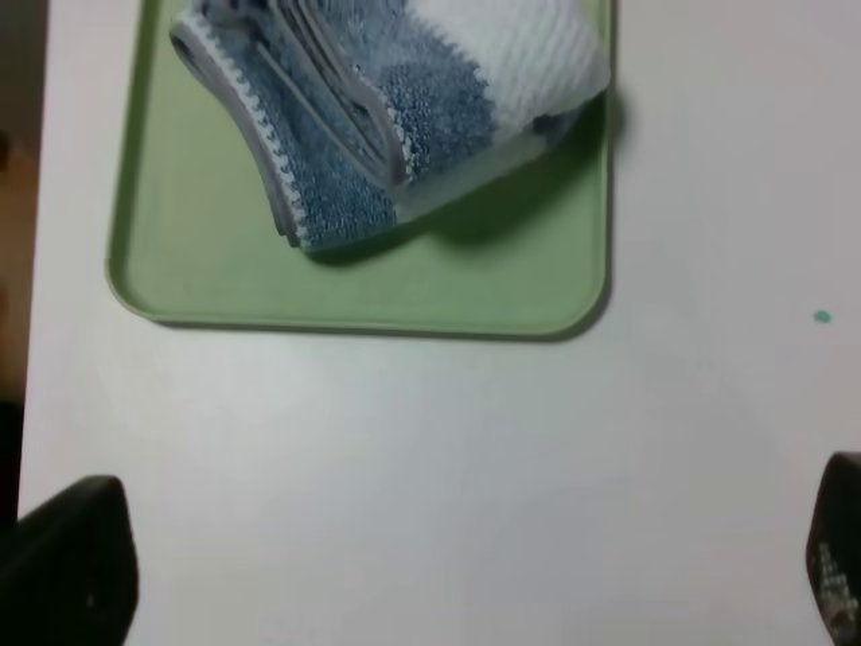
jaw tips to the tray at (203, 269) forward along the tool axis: 31 cm
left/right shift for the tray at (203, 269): Left by 13 cm
